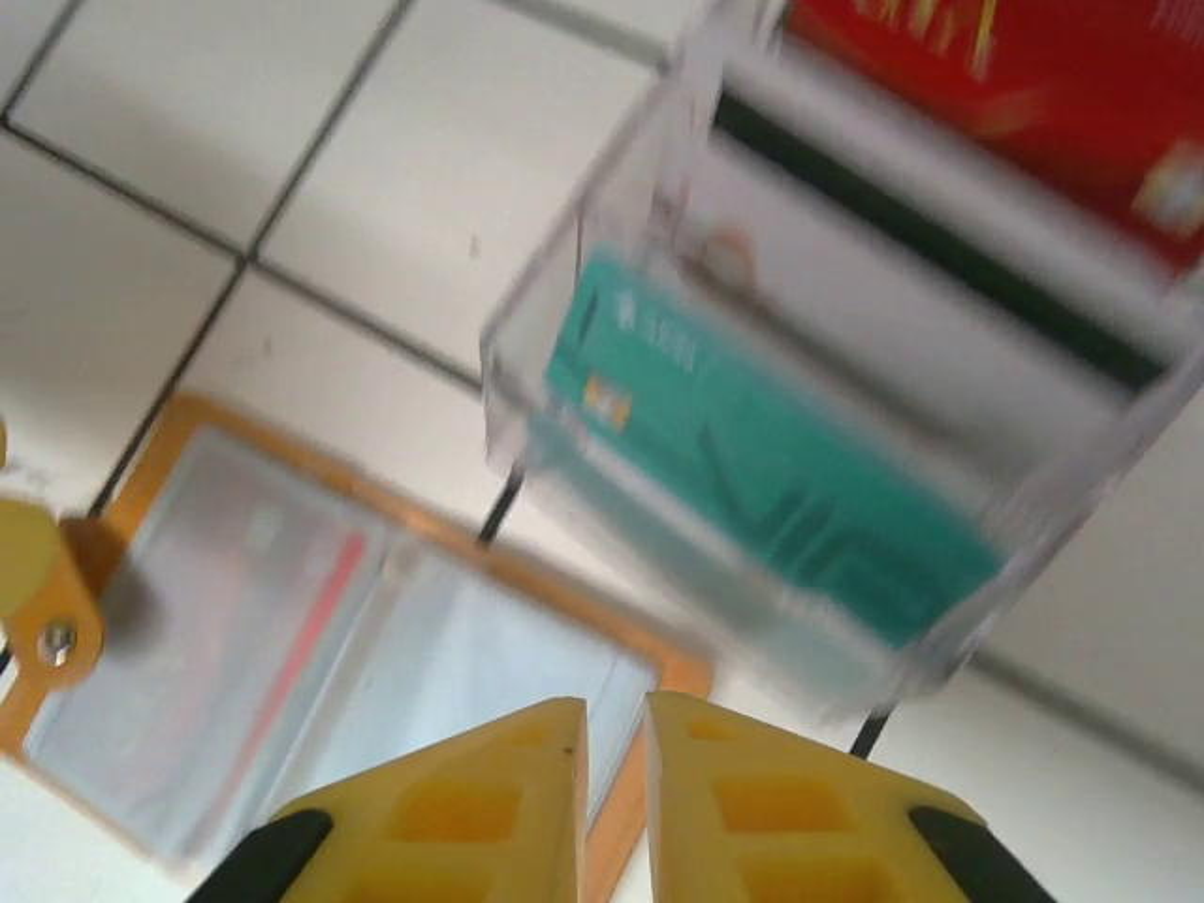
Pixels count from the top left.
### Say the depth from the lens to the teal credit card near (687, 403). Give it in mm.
It's 143 millimetres away.

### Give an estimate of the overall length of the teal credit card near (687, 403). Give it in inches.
3.5 inches end to end.

